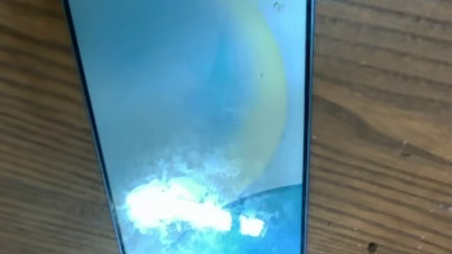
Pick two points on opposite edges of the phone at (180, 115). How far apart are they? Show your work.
Physical span ≈ 7.5 cm
Edge pixels: (89, 115), (309, 115)
Apparent span = 309 − 89 = 220 px
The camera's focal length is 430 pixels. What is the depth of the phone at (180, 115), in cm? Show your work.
Depth = focal length × physical span / apparent span = 430 × 7.5 / 220 = 14.7 cm
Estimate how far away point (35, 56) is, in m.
0.143
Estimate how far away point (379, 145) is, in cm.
16.0
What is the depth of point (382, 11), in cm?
13.7
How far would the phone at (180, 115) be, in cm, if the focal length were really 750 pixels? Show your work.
Depth = focal length × physical span / apparent span = 750 × 7.5 / 220 = 25.6 cm
